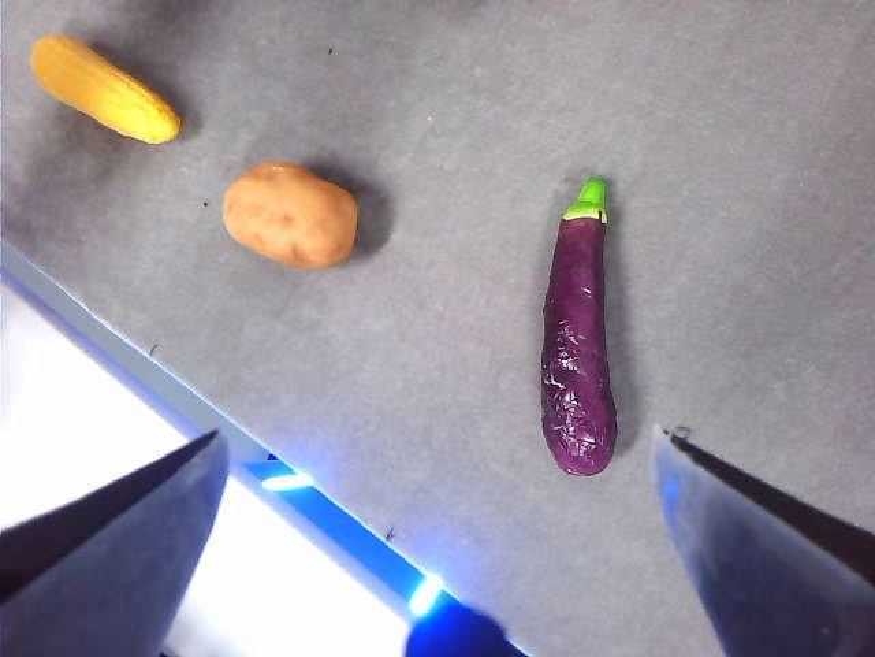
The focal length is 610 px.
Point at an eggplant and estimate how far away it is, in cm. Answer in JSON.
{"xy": [580, 342], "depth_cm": 34.2}
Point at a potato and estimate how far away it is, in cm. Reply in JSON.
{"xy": [289, 216], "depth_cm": 36.8}
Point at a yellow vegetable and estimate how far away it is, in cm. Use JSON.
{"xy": [104, 91], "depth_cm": 43.2}
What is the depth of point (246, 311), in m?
0.434
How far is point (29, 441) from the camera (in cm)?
47.7
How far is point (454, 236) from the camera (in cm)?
39.9
